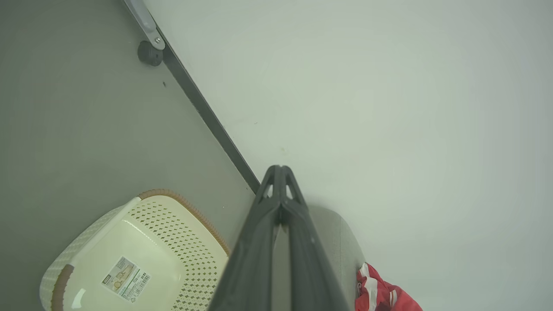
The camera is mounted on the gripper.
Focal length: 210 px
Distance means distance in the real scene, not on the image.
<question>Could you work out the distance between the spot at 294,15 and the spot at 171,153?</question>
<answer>Roughly 0.471 meters.</answer>
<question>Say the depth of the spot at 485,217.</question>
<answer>Somewhere near 0.690 meters.</answer>
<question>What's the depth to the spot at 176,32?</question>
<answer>It's about 0.563 meters away.</answer>
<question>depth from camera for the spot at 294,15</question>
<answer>0.486 meters, roughly.</answer>
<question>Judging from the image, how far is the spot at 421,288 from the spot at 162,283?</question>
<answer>That's roughly 1.183 meters.</answer>
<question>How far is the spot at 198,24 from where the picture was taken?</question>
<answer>Its depth is about 0.539 meters.</answer>
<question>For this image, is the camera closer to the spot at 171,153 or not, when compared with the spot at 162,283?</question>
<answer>No.</answer>
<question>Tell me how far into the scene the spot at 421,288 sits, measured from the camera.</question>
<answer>Its depth is about 1.021 meters.</answer>
